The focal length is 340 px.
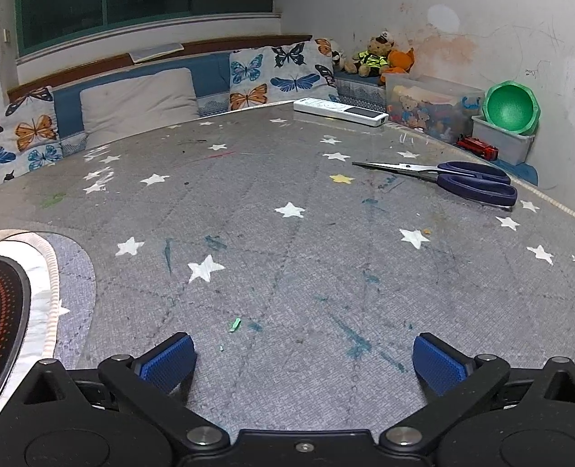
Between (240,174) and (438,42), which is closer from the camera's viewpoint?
(240,174)

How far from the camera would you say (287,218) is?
0.251 metres

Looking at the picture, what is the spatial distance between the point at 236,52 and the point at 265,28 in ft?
2.949

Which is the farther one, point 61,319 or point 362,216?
point 362,216

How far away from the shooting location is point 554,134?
100.5 centimetres

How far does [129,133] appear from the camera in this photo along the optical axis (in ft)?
4.565

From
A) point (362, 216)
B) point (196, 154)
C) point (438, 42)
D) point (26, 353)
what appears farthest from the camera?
point (438, 42)

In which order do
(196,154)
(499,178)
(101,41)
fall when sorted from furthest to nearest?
(101,41) → (196,154) → (499,178)

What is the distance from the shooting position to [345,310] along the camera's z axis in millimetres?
172

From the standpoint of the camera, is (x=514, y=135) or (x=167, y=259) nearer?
(x=167, y=259)

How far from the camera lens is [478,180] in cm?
28.1

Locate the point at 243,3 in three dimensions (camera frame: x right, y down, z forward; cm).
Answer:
(-37.3, -184.1, 225.4)

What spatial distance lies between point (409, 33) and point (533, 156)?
89.7cm

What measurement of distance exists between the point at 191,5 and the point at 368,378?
108.48 inches

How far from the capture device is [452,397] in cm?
6.3

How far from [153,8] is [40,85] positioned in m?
1.062

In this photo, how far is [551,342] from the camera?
14.0 centimetres

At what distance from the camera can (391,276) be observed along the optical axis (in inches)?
7.63

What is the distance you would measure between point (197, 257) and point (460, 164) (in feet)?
0.892

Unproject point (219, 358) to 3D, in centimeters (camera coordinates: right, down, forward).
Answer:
(-3.2, 5.8, 14.8)

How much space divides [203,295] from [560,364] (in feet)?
0.559

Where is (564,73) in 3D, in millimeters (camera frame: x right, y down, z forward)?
(1044, -647, 867)

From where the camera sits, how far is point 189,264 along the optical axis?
0.682 feet
